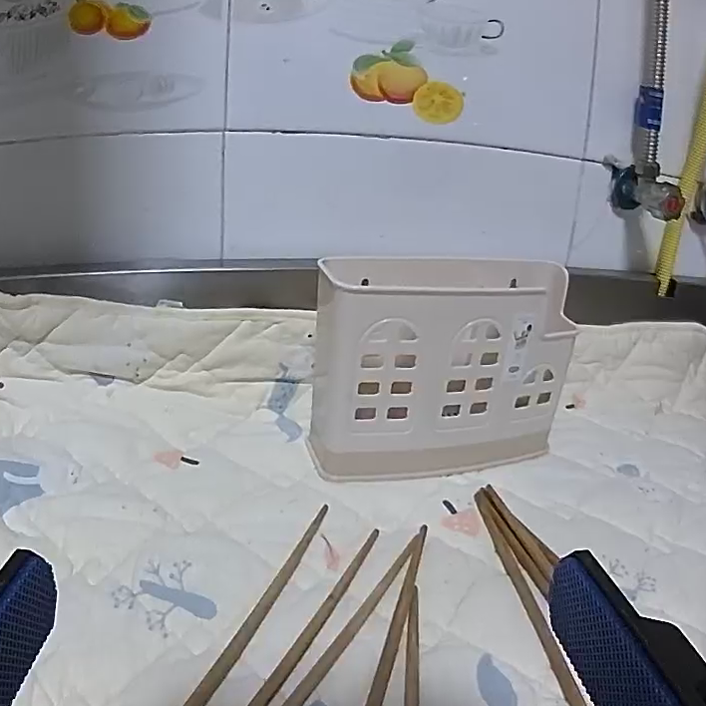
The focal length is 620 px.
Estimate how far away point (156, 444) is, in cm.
45.1
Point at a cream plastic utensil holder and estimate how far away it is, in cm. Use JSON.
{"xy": [443, 357], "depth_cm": 39.7}
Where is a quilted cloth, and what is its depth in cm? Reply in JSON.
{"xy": [133, 447], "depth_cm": 44.2}
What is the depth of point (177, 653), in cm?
28.8
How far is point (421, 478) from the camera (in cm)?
43.4
